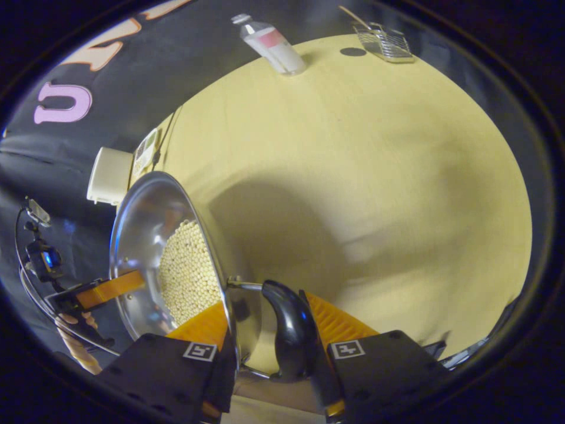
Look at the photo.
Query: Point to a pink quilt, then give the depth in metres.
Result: can't see any pink quilt
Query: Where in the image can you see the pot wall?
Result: (245, 318)
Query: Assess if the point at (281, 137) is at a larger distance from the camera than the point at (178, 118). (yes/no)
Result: no
